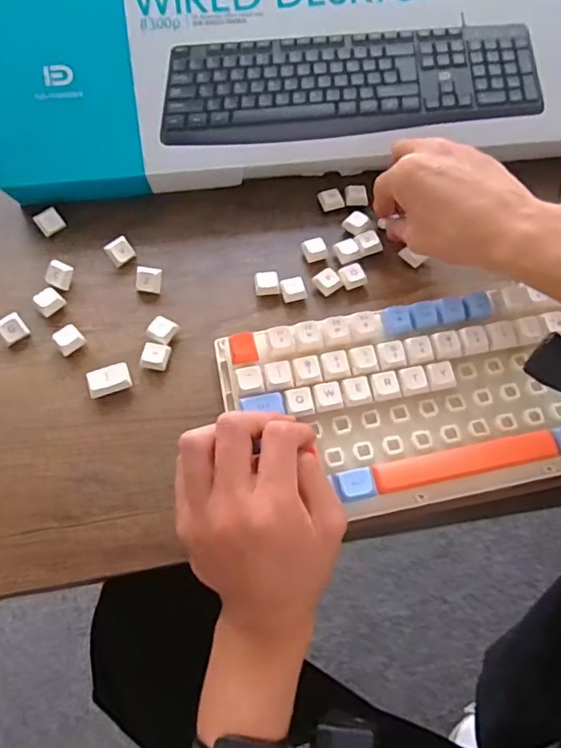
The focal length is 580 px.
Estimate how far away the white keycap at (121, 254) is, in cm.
44.3
